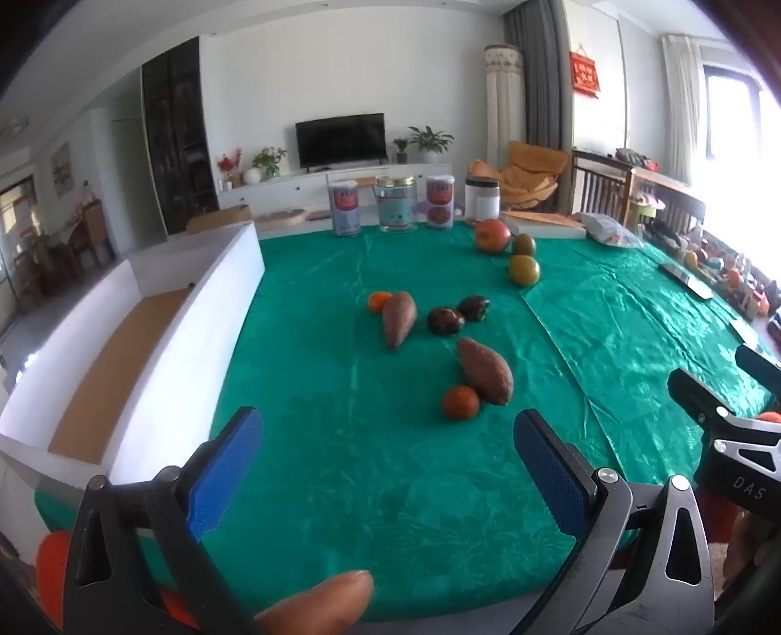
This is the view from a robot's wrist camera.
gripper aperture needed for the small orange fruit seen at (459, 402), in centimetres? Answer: 3.3 centimetres
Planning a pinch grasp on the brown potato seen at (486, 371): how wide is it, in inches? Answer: 1.5 inches
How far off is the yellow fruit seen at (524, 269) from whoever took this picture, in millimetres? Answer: 421 millimetres
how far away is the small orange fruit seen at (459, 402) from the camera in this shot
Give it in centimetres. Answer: 24.5 centimetres
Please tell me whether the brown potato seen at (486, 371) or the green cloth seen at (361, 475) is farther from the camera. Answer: the brown potato
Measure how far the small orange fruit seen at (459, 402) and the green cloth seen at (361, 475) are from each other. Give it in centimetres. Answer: 10.1 centimetres
